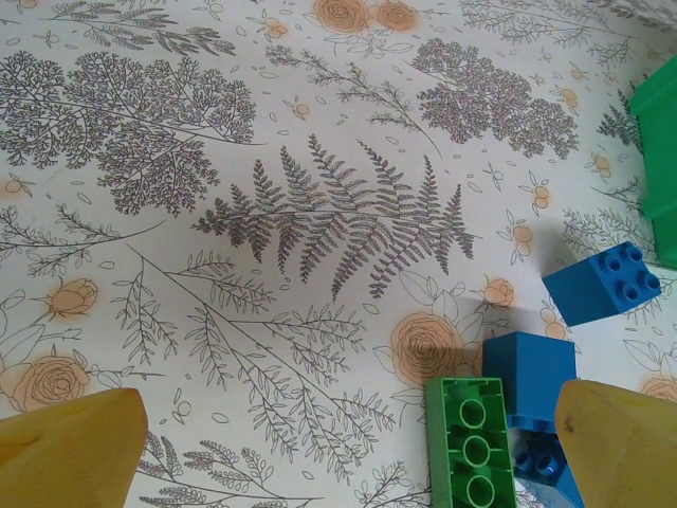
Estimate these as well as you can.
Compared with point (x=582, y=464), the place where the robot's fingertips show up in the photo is higher.
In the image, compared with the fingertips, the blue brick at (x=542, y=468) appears lower.
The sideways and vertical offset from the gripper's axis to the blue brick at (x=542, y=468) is 8.9cm to the right and 9.6cm down.
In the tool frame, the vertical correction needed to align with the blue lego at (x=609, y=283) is 3.2cm down.
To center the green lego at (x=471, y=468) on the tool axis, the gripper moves 5.7cm to the right and 9.7cm down.
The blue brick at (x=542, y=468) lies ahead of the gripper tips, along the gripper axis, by 5.5cm.
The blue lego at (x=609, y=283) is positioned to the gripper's right.
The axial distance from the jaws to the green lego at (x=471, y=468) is 5.6cm.
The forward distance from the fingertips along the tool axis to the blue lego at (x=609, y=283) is 11.2cm.
